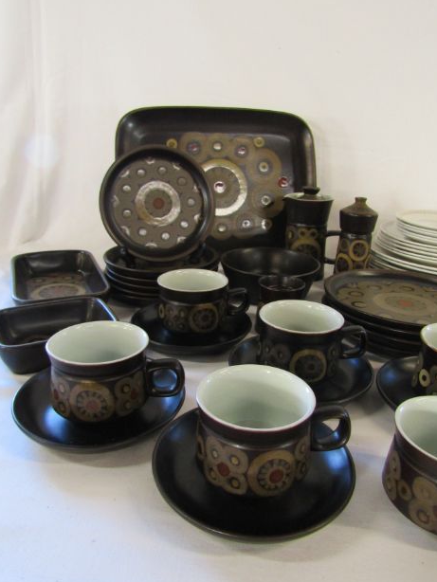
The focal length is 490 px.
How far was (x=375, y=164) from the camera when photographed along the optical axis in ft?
3.76

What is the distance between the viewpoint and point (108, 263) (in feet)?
2.92

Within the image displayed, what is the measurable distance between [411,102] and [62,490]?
41.1 inches

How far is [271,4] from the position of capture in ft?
3.47

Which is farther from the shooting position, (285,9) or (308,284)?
(285,9)

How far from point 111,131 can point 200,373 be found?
0.75 meters

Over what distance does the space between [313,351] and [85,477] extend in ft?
0.96

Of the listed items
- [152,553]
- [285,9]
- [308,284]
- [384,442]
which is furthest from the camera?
[285,9]

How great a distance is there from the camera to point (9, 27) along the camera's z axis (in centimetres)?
109

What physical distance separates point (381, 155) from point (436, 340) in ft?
2.10

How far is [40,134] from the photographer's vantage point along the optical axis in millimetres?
1201

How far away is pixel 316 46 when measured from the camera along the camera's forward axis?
1.08m

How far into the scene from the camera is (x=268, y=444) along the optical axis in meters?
0.42

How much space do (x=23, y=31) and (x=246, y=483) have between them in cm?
111

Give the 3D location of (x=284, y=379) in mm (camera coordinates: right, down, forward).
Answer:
(70, 93, 513)

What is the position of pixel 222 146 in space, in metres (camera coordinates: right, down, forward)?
(0.01, -0.32, 1.08)

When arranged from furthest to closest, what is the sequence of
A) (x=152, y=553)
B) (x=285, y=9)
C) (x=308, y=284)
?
(x=285, y=9) → (x=308, y=284) → (x=152, y=553)

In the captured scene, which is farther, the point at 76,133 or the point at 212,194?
the point at 76,133

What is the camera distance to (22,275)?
96 cm

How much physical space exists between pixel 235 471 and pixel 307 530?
8 centimetres

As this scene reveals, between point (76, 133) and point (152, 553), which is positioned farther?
point (76, 133)

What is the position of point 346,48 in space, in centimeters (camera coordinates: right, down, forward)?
(28, -54, 107)

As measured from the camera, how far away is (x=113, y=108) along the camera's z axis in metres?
1.17
